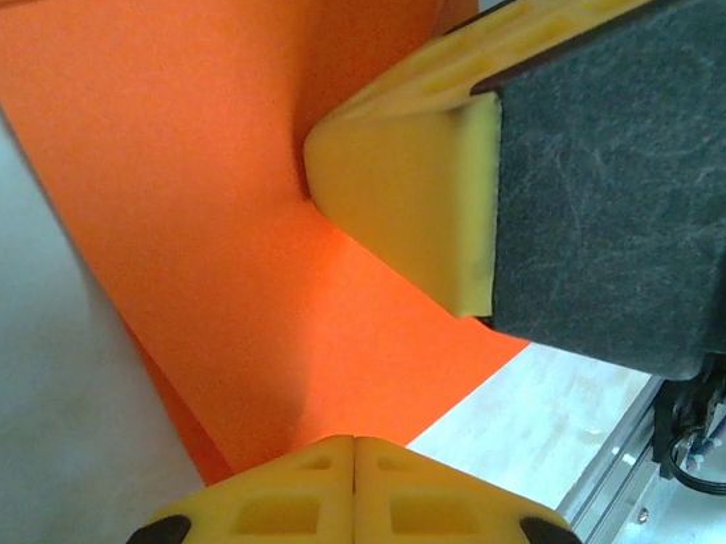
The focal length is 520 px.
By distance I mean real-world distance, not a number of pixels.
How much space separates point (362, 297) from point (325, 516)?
0.176ft

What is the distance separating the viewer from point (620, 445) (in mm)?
264

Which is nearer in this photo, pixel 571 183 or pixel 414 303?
pixel 571 183

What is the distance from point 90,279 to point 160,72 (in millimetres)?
32

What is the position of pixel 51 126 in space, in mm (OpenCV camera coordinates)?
(-40, -19, 66)

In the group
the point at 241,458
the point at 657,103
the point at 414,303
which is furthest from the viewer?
the point at 414,303

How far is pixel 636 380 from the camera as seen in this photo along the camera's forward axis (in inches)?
10.16

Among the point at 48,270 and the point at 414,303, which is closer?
the point at 48,270

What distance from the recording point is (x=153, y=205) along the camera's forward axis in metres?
0.077

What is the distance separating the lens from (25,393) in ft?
0.232

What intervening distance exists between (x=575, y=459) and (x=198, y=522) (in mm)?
201

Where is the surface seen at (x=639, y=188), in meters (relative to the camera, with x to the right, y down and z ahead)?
(0.034, -0.010, 0.065)

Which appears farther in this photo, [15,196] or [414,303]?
[414,303]

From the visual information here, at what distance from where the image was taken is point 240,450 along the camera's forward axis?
0.098 meters

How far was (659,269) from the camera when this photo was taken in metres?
0.070

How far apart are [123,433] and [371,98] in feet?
0.223

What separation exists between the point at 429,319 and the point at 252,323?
5.1 cm

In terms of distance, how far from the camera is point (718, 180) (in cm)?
6.3

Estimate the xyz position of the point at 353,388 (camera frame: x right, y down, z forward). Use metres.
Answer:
(-0.002, 0.026, 0.116)

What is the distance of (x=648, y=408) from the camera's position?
0.946 ft

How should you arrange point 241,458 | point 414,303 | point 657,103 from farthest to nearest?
point 414,303 > point 241,458 > point 657,103

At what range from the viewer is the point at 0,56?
0.199 feet
